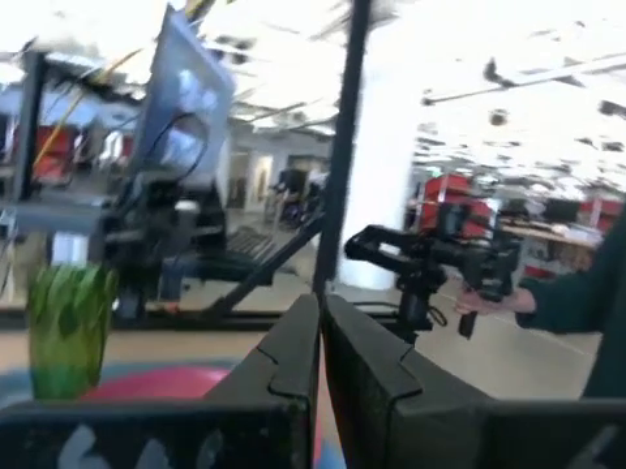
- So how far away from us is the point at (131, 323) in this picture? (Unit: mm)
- It's 681 mm away.
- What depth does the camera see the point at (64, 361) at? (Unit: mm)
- Around 415 mm.
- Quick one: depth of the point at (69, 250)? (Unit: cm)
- The depth is 102.1 cm.
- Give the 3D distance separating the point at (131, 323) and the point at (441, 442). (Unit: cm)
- About 72.1 cm.
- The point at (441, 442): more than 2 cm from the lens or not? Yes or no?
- Yes
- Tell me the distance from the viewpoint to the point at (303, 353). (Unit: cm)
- Depth: 7.2 cm.
